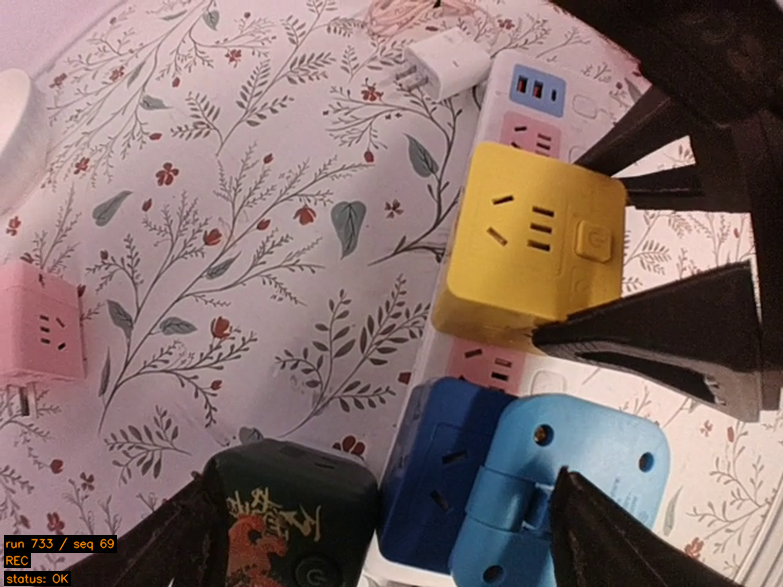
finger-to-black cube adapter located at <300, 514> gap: 3.4 cm.
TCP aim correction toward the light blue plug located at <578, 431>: Right by 5.0 cm, up by 1.0 cm.
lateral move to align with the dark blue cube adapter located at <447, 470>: Right by 1.7 cm.
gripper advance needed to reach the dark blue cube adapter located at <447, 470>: 1.6 cm.
